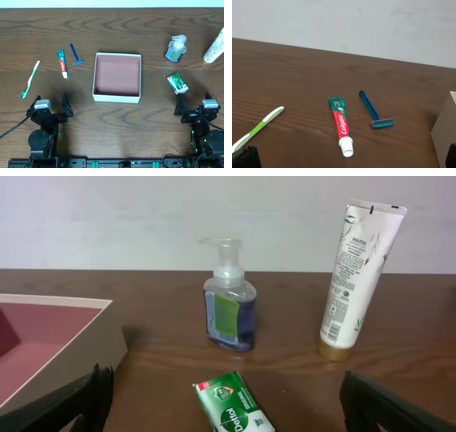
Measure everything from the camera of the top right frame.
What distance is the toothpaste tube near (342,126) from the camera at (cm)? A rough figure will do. 32
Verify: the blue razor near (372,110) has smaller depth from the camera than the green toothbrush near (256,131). No.
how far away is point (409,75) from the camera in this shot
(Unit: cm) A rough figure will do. 54
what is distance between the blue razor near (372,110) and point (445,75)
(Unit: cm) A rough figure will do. 31
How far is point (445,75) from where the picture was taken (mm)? 561
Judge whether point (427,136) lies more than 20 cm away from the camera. Yes.
